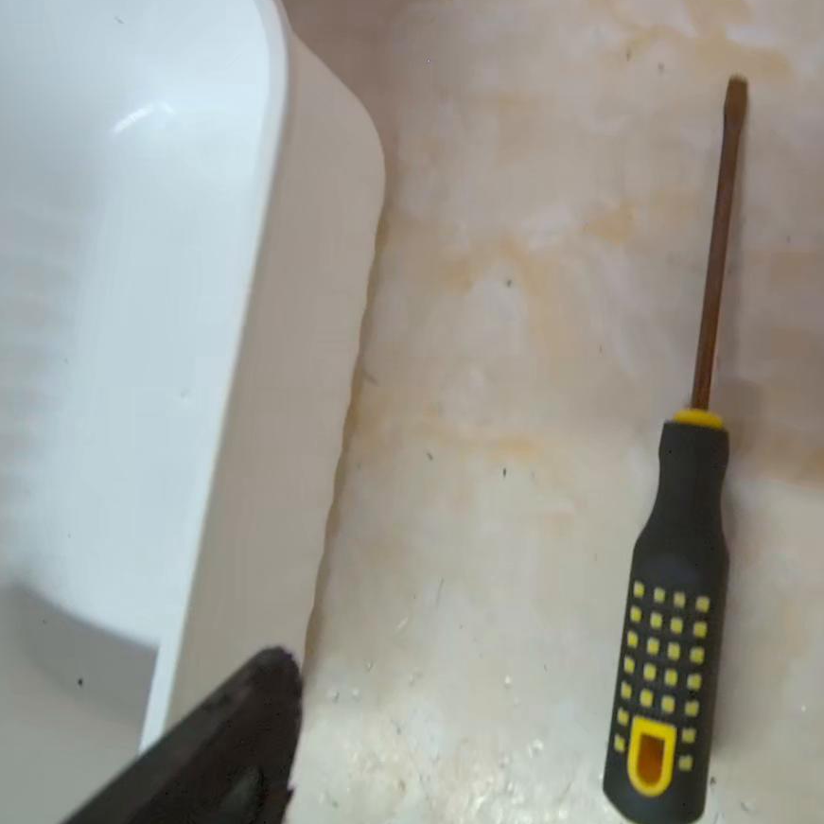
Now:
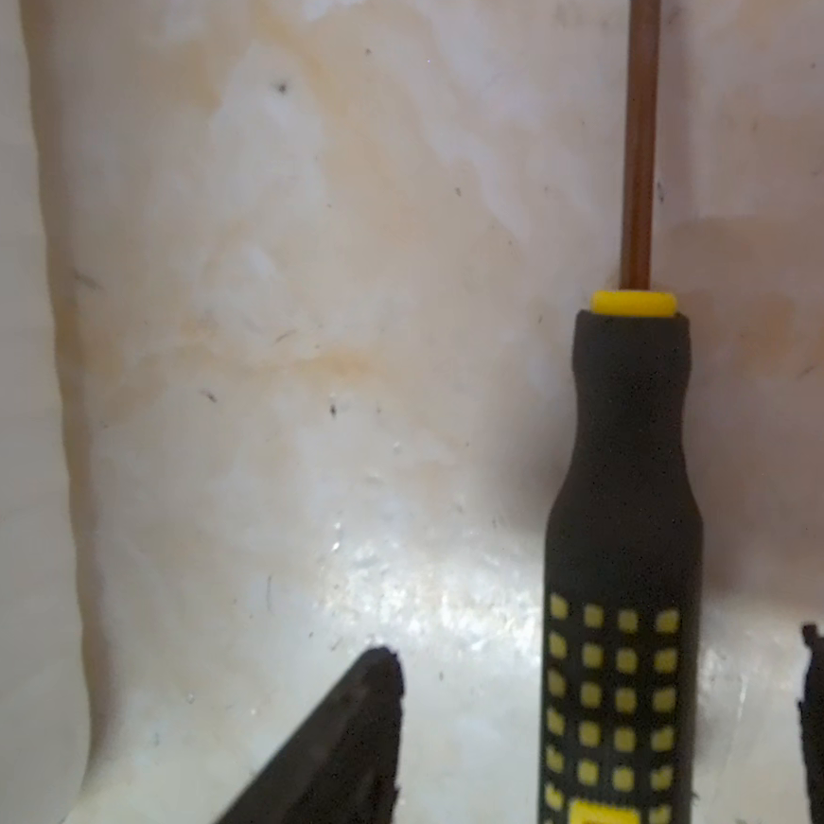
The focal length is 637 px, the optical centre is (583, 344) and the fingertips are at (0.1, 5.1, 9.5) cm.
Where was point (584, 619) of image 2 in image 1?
[653, 597]
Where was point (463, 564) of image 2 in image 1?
[572, 584]
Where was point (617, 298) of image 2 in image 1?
[688, 414]
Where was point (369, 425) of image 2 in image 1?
[525, 484]
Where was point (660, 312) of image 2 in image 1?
[713, 425]
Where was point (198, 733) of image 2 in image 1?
[367, 695]
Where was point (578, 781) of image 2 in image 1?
[639, 704]
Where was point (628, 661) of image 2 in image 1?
[677, 626]
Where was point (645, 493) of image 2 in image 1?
[694, 530]
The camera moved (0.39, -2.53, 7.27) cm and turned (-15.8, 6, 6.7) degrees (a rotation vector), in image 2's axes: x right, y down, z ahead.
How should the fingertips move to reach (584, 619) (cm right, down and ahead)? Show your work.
Match in image 1: (653, 597)
Lens distortion: small
Corrected for the turn = (653, 597) rotated by (15.8, -6, -6.7) degrees = (600, 403)
Parallax in y = 403 - 619 = -216 px
Pixels from centre = 403 - 344 = 59 px
Depth = (focal length · move down - pixels from centre · move ahead) / parallax = (637 · (-2.53) - 59 · 7.27) / (-216) = (-1611.61 - 428.93) / (-216) = -2040.54 / (-216) = 9.4 cm
Right of the camera ≈ 0.0 cm
Down from the camera ≈ 3.8 cm
From the fingertips = (right, down, depth) - fingertips = (0.0, 3.8, 9.4) - (0.1, 5.1, 9.5) = (-0.1, -1.3, -0.1) cm
Would the fingertips close on that exact spot? maybe
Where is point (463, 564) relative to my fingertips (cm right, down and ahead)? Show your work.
Match in image 1: (572, 584)
Lens distortion: small
Corrected for the turn = (572, 584) rotated by (15.8, -6, -6.7) degrees = (524, 402)
Parallax in y = 402 - 564 = -162 px
Pixels from centre = 402 - 344 = 58 px
Depth = (focal length · move down - pixels from centre · move ahead) / parallax = (637 · (-2.53) - 58 · 7.27) / (-162) = (-1611.61 - 421.66) / (-162) = -2033.27 / (-162) = 12.6 cm
Right of the camera ≈ -2.4 cm
Down from the camera ≈ 4.0 cm
From the fingertips = (right, down, depth) - fingertips = (-2.4, 4.0, 12.6) - (0.1, 5.1, 9.5) = (-2.5, -1.1, 3.1) cm
Would the fingertips close on that exact spot? no
